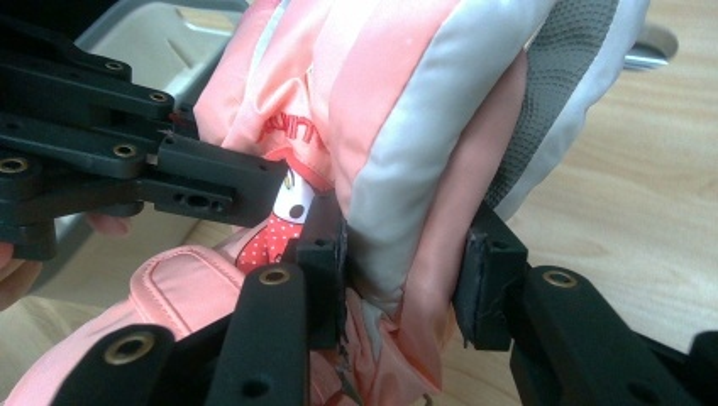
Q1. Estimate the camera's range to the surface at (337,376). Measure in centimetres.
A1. ~8.2 cm

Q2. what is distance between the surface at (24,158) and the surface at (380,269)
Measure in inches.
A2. ~2.9 in

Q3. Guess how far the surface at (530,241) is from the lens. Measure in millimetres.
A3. ~225 mm

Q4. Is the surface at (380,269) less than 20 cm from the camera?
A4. Yep

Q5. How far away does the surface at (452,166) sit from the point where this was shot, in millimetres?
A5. ~76 mm

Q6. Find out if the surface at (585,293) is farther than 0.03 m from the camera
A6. Yep

